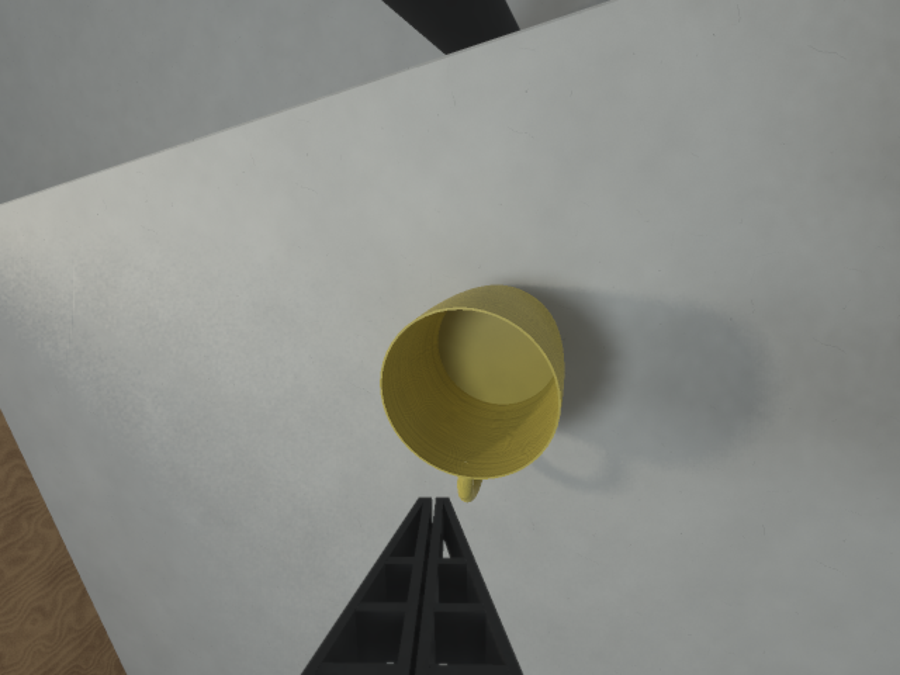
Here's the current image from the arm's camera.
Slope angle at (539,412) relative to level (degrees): 85
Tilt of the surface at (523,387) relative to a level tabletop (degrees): 0
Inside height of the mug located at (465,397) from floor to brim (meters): 0.085
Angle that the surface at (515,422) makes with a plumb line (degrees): 5
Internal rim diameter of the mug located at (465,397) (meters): 0.097
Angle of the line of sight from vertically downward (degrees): 24
